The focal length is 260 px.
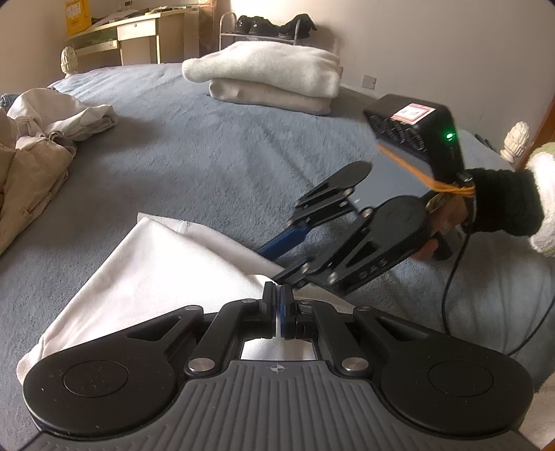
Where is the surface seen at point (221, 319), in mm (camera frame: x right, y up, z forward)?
(-21, -33, 89)

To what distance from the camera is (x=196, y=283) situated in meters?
0.20

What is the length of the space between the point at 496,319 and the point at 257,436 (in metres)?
0.34

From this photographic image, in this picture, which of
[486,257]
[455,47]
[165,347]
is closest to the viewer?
[165,347]

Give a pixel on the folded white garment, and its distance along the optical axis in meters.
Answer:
(156, 264), 0.204 meters

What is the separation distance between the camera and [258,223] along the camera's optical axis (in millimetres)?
280

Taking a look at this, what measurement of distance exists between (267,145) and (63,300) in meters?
0.34

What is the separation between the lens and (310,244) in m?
0.27

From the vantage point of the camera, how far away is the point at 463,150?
48.6 centimetres

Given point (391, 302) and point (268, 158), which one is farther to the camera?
point (268, 158)

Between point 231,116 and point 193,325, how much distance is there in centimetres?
40.8

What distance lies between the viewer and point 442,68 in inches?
47.25

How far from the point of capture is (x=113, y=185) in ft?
0.96

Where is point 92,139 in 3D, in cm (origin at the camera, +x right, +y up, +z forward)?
(-33.2, 15.8, 35.8)

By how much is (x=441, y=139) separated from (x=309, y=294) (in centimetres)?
15.3

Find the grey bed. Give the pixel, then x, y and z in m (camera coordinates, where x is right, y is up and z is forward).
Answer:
(215, 149), at (-0.092, 0.113, 0.358)

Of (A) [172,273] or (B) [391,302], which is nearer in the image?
(A) [172,273]

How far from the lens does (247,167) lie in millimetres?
335

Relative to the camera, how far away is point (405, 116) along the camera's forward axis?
0.15 meters
